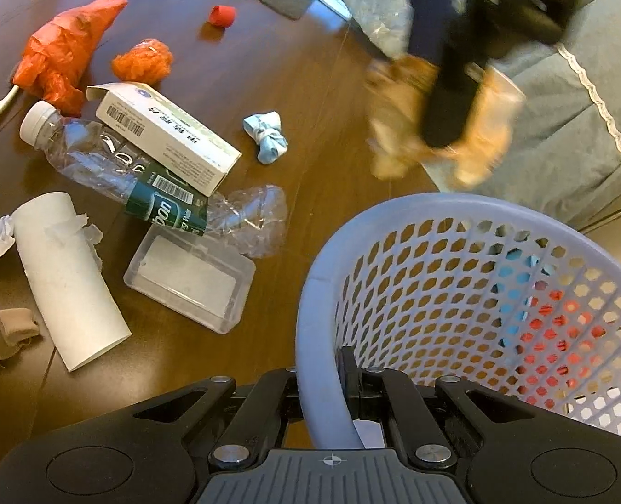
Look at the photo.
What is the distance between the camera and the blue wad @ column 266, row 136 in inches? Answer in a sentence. The blue wad @ column 266, row 136 is at a depth of 13.2 inches.
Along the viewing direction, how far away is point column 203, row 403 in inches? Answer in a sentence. Point column 203, row 403 has a depth from the camera of 2.9 inches.
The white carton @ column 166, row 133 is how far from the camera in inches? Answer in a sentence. In this image, the depth of the white carton @ column 166, row 133 is roughly 8.6 inches.
